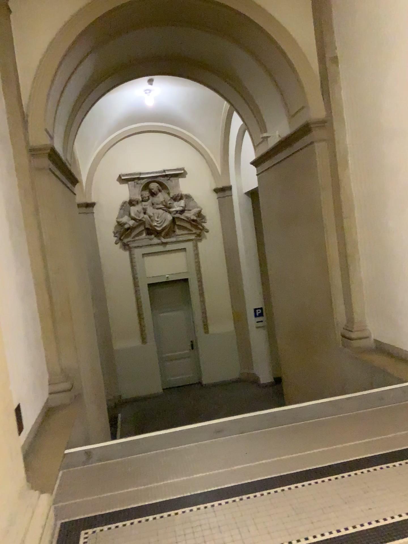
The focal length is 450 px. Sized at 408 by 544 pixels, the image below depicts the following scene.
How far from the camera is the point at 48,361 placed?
4.50m

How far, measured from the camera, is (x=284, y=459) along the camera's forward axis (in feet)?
9.22

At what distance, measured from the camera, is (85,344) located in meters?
4.98

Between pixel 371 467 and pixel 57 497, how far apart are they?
73.8 inches

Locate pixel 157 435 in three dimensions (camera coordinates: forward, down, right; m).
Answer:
(3.38, 1.27, -0.34)

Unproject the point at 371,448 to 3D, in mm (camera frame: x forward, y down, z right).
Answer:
(2795, 1129, 1045)

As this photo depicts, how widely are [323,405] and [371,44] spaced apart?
326 cm

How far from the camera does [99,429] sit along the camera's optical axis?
4.72 meters

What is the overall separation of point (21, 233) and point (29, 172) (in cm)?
77

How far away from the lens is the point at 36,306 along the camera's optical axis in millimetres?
4309

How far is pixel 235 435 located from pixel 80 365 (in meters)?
2.23

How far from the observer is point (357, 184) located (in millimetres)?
4680

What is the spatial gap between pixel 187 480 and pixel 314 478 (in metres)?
0.75

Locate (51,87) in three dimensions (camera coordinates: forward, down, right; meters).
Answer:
(4.69, -1.86, -1.58)

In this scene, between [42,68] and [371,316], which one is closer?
[42,68]

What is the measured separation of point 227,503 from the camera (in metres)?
2.43

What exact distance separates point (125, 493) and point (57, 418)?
1694 mm

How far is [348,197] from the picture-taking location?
16.0ft

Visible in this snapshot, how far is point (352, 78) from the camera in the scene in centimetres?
453
